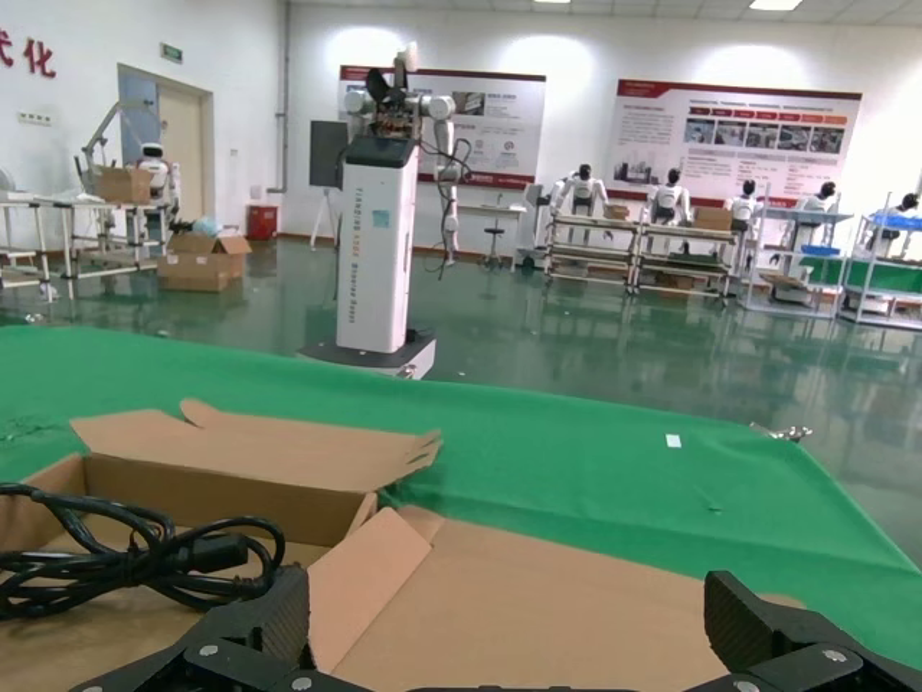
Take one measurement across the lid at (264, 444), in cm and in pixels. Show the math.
Real size ≈ 32.4 cm
Endpoints: (74, 420), (427, 466)
Apparent size = √((427 − 74)² + (466 − 420)²) = 356 px
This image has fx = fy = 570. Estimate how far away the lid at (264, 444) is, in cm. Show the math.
Depth = focal length × real size ÷ apparent size = 570 × 32.4 ÷ 356 = 51.9 cm
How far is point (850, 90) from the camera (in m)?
5.897
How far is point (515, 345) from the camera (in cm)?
396.3
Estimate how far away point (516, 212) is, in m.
6.695
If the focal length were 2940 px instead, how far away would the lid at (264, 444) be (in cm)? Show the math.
Depth = focal length × real size ÷ apparent size = 2940 × 32.4 ÷ 356 = 267.6 cm
